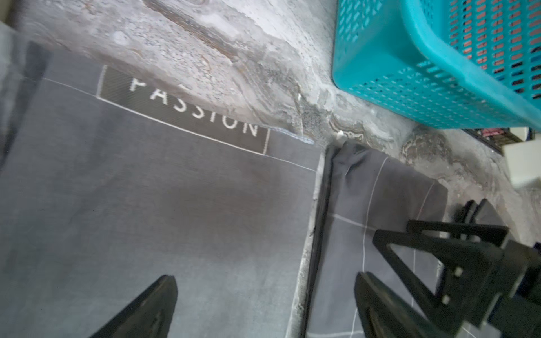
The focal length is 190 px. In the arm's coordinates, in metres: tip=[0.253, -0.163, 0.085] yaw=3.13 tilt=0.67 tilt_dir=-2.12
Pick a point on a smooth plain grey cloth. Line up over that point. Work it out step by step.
Smooth plain grey cloth: pixel (146, 204)
Going straight down, the gripper lands at: (238, 245)
Error right in the image ≈ -0.064 m
Error up in the image ≈ 0.033 m
Image right, in the arm's axes = (cos(yaw), sin(yaw)) = (cos(3.13), sin(3.13)) = (-1.000, 0.012)
Image up, in the arm's axes = (-sin(yaw), cos(yaw)) = (-0.012, -1.000)
Move = error right · image right + error up · image up = -0.064 · (-1.000, 0.012) + 0.033 · (-0.012, -1.000) = (0.064, -0.034) m
Target = tip + move = (0.253, -0.163) + (0.064, -0.034) = (0.317, -0.197) m
Distance to move = √(0.064² + (-0.034)²) = 0.072 m
Lined up to begin with (within 0.02 m)? 0.072 ≥ 0.02, so no
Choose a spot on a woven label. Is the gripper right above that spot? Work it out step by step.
Woven label: pixel (187, 111)
Going straight down, the gripper lands at: (238, 245)
Error right in the image ≈ -0.040 m
Error up in the image ≈ 0.096 m
Image right, in the arm's axes = (cos(yaw), sin(yaw)) = (cos(3.13), sin(3.13)) = (-1.000, 0.012)
Image up, in the arm's axes = (-sin(yaw), cos(yaw)) = (-0.012, -1.000)
Move = error right · image right + error up · image up = -0.040 · (-1.000, 0.012) + 0.096 · (-0.012, -1.000) = (0.039, -0.096) m
Target = tip + move = (0.253, -0.163) + (0.039, -0.096) = (0.292, -0.259) m
Distance to move = √(0.039² + (-0.096)²) = 0.104 m
Lined up (within 0.02 m)? 0.104 ≥ 0.02, so no
